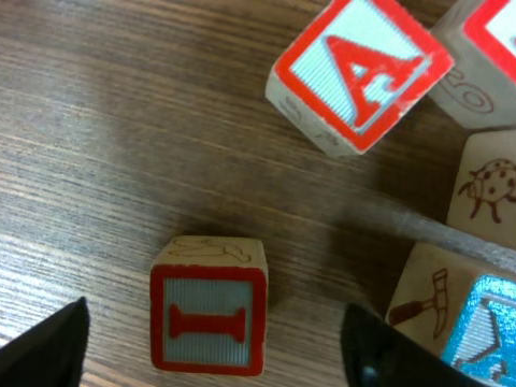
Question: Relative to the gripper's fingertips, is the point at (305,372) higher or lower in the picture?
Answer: The point at (305,372) is lower in the picture.

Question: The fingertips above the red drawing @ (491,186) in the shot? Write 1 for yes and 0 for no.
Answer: 0.

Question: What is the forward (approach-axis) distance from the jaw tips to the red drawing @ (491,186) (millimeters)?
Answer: Looks like 12 millimeters.

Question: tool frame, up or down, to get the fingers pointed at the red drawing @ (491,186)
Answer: In the gripper's own frame, pointing straight at the red drawing @ (491,186) requires the gripper to move up.

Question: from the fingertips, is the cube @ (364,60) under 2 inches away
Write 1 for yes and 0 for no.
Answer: 0

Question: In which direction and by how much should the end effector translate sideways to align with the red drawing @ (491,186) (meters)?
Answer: From here, 0.073 meters right.

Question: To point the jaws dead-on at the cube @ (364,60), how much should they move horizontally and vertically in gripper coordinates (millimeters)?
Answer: The in-plane displacement from the gripper axis to the cube @ (364,60) amounts to 34 millimeters right and 66 millimeters up.

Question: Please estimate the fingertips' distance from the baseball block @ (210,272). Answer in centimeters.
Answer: The fingertips are 1.9 centimeters from the baseball block @ (210,272).

